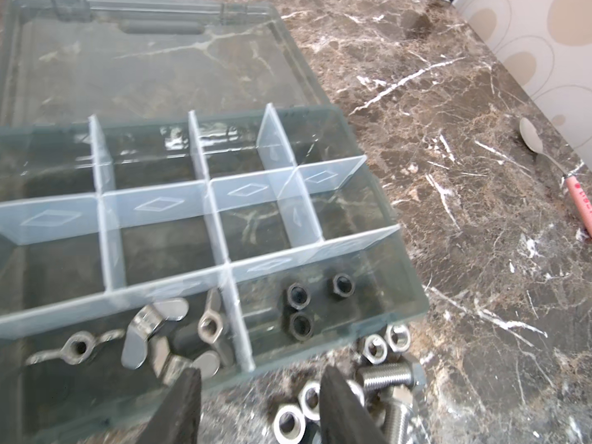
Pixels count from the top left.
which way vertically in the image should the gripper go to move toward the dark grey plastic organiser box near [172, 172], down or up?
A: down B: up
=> B
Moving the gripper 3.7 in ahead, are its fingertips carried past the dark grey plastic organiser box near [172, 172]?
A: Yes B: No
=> B
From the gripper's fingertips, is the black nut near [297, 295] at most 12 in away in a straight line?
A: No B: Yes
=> B
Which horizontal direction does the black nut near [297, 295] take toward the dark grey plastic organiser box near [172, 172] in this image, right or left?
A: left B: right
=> A
